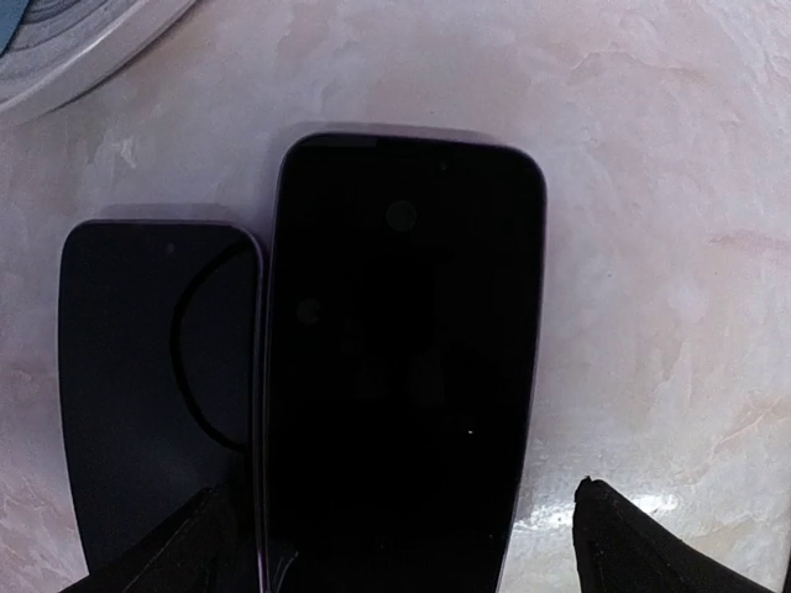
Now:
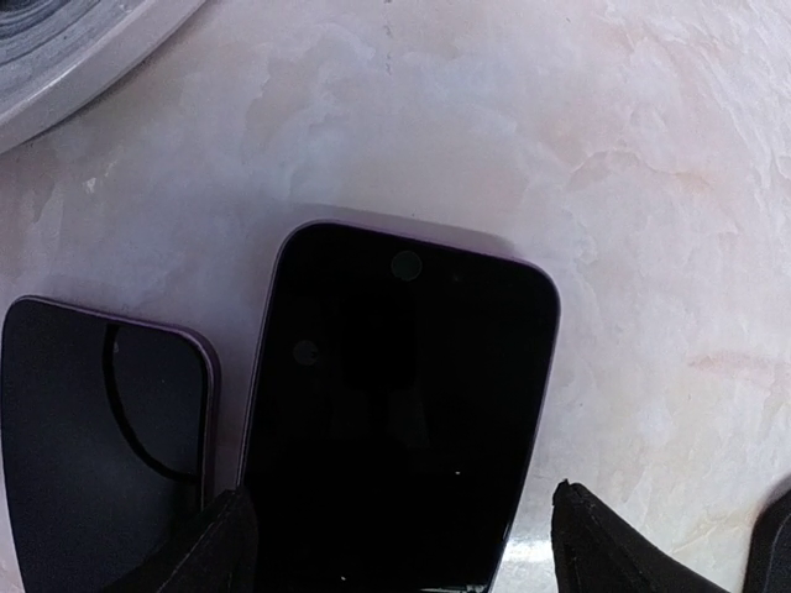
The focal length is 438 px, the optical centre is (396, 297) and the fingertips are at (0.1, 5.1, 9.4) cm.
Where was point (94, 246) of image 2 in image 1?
[146, 174]
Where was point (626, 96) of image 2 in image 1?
[613, 7]
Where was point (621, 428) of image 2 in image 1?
[651, 300]
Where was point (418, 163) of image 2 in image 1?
[430, 73]
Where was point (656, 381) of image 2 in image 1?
[680, 255]
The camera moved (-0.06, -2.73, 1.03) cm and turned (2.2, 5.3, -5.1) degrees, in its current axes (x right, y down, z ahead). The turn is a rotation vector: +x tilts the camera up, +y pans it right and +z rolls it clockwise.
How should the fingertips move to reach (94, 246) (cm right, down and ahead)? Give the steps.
In image 1: (146, 174)
Lens distortion: too large to triangulate
Depth by eye ≈ 10.2 cm
Right of the camera ≈ -8.5 cm
Down from the camera ≈ -1.4 cm
From the fingertips = (right, down, depth) - fingertips = (-8.5, -1.4, 10.2) - (0.1, 5.1, 9.4) = (-8.6, -6.5, 0.8) cm
Would closing now pinch that exact spot? no
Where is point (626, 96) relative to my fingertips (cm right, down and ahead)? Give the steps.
In image 1: (613, 7)
Lens distortion: too large to triangulate
Depth by eye ≈ 12.3 cm
Right of the camera ≈ 7.7 cm
Down from the camera ≈ -6.8 cm
From the fingertips = (right, down, depth) - fingertips = (7.7, -6.8, 12.3) - (0.1, 5.1, 9.4) = (7.6, -11.9, 2.9) cm
Would closing now pinch that exact spot? no
